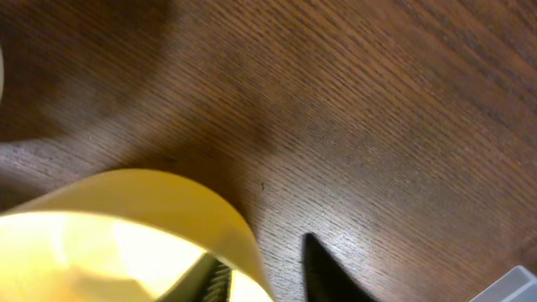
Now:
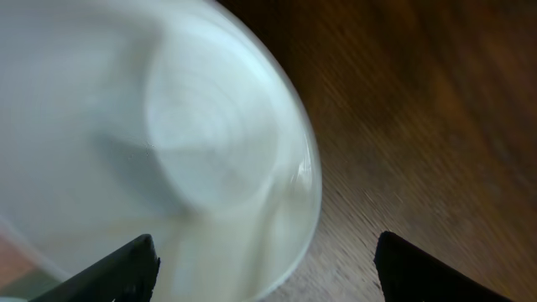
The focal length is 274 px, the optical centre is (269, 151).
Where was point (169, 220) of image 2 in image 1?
out of view
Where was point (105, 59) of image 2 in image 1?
out of view
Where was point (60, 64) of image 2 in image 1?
out of view
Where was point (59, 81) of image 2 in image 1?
out of view
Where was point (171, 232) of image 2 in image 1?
out of view
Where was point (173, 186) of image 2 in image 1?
out of view
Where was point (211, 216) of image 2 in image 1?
out of view
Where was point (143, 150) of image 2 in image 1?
out of view
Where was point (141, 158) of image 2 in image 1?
out of view
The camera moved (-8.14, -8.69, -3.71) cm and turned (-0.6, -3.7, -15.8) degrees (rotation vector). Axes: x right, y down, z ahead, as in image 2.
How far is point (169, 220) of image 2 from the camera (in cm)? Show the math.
Match in image 1: out of view, so can't triangulate
Depth ≈ 14.5 cm
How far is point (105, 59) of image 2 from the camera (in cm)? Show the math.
Match in image 1: out of view, so can't triangulate
Depth ≈ 11.8 cm
